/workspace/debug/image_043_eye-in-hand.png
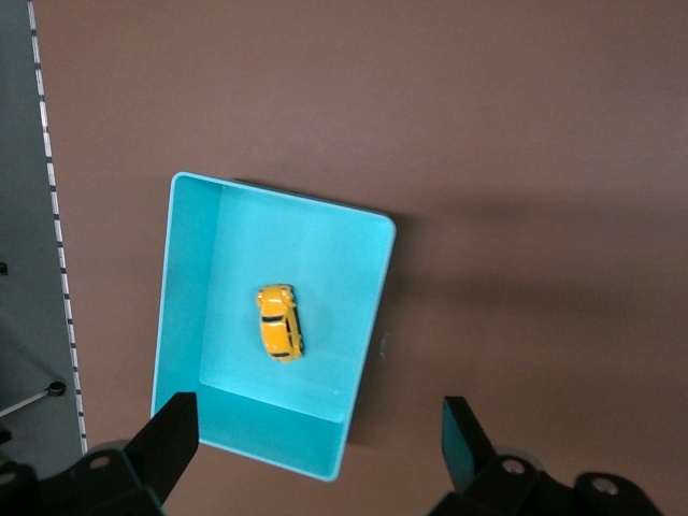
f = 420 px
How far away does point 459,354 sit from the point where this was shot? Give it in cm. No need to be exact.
About 53cm
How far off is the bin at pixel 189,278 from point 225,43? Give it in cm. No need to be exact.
About 29cm
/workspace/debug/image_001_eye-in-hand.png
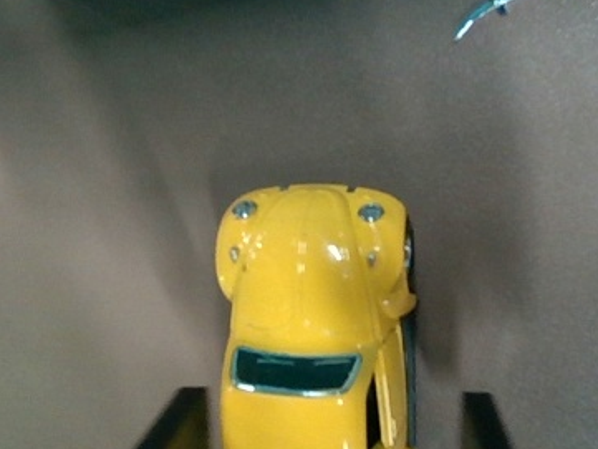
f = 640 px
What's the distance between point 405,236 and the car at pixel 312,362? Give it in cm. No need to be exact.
About 4cm
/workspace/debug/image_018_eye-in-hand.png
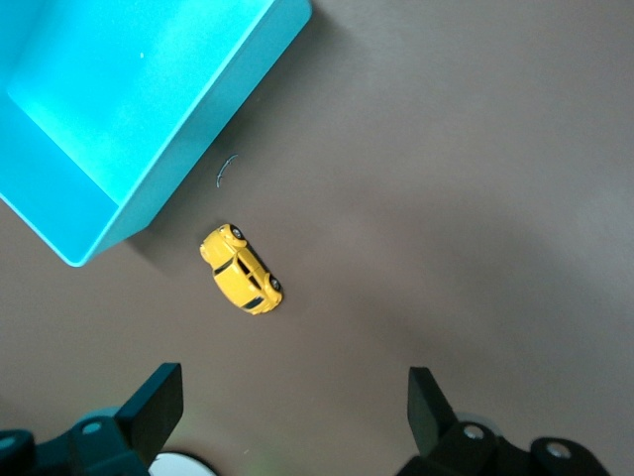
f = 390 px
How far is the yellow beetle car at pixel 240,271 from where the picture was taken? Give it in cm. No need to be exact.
About 39cm
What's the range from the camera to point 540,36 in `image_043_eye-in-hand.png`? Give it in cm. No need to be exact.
About 44cm
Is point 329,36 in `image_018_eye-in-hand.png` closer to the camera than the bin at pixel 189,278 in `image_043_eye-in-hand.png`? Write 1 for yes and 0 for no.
1
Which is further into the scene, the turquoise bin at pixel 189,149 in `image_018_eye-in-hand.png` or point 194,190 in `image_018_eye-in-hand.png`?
Point 194,190 in `image_018_eye-in-hand.png`
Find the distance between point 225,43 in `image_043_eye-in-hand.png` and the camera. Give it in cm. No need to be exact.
About 50cm
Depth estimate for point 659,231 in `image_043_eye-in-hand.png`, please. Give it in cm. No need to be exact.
About 46cm
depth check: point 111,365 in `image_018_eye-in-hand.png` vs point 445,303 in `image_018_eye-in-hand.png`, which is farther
Point 111,365 in `image_018_eye-in-hand.png`
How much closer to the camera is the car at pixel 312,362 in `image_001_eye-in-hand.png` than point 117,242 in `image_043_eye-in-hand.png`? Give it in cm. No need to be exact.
43cm
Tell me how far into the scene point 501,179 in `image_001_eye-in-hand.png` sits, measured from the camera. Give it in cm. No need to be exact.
About 15cm
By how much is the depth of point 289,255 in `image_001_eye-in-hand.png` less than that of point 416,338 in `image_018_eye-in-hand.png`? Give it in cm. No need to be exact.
25cm
